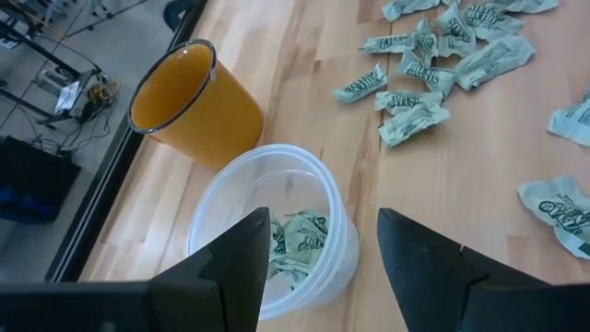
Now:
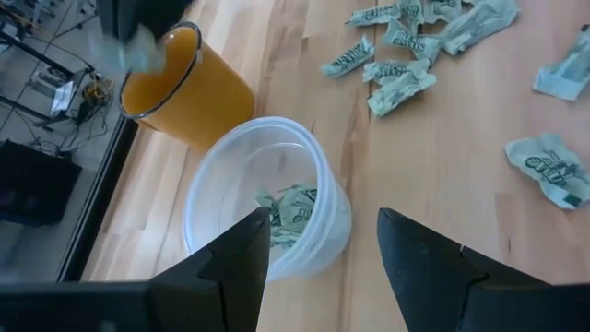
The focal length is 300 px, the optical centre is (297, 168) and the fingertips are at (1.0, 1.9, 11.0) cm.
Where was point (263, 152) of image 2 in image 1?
[271, 177]
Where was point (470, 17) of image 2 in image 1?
[484, 53]
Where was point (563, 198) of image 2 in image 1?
[577, 247]
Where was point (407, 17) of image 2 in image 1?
[421, 48]
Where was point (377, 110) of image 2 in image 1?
[388, 140]
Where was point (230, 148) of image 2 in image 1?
[240, 171]
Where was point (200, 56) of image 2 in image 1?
[214, 75]
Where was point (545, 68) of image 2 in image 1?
[560, 111]
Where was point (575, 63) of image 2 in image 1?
out of view
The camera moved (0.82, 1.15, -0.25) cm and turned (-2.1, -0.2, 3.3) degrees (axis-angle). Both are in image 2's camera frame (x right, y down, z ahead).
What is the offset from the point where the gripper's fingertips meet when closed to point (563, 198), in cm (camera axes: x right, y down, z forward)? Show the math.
Match in image 1: (577, 247)
Lens distortion: small
Corrected for the turn = (577, 247) rotated by (2.1, 0.2, -3.3) degrees = (580, 219)
Disparity in y = 219 - 198 = 21 px
Pixels from centre = 219 - 168 = 51 px
Depth = (focal length * move down - pixels from centre * move ahead) / disparity = (300 * 1.15 - 51 * (-0.25)) / 21 = (345 - (-12.75)) / 21 = 357.75 / 21 = 17.0 cm
Right of the camera: about 15.3 cm
Down from the camera: about 1.7 cm
Offset = (right, down, depth) - fingertips = (15.3, 1.7, 17.0) - (1.0, 1.9, 11.0) = (14.3, -0.2, 6.0) cm
Would closing now pinch that exact spot? no
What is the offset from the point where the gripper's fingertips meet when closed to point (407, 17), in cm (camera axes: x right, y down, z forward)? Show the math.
Match in image 1: (421, 48)
Lens distortion: small
Corrected for the turn = (421, 48) rotated by (2.1, 0.2, -3.3) degrees = (417, 28)
Disparity in y = 28 - 17 = 11 px
Pixels from centre = 28 - 168 = -140 px
Depth = (focal length * move down - pixels from centre * move ahead) / disparity = (300 * 1.15 - (-140) * (-0.25)) / 11 = (345 - 35) / 11 = 310 / 11 = 28.2 cm
Right of the camera: about 10.4 cm
Down from the camera: about -14.4 cm
Offset = (right, down, depth) - fingertips = (10.4, -14.4, 28.2) - (1.0, 1.9, 11.0) = (9.4, -16.3, 17.2) cm
Would closing now pinch that exact spot? no
